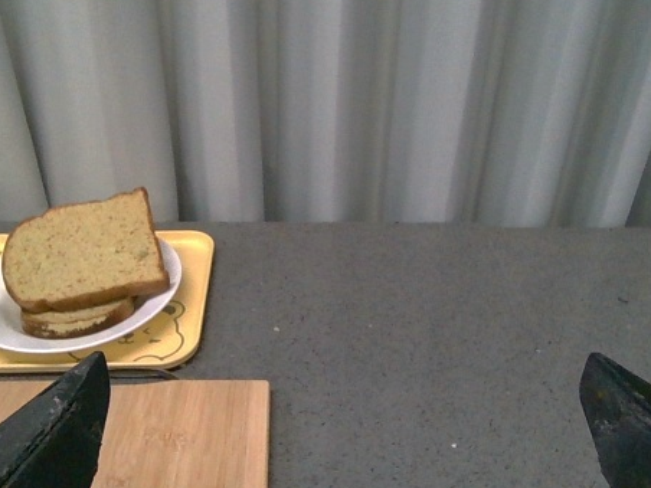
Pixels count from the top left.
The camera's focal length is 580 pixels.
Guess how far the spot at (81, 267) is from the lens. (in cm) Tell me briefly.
About 49.4 cm.
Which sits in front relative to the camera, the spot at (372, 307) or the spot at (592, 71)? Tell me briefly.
The spot at (372, 307).
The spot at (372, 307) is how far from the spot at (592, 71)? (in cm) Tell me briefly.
Around 38.2 cm.
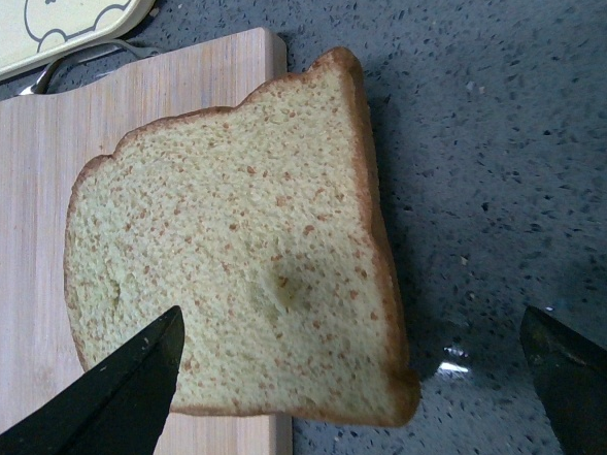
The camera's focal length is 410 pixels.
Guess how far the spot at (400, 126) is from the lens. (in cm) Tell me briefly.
About 14.6 cm.
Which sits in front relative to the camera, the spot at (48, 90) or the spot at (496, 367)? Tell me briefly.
The spot at (496, 367).
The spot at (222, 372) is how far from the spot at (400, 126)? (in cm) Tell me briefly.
Around 10.7 cm.
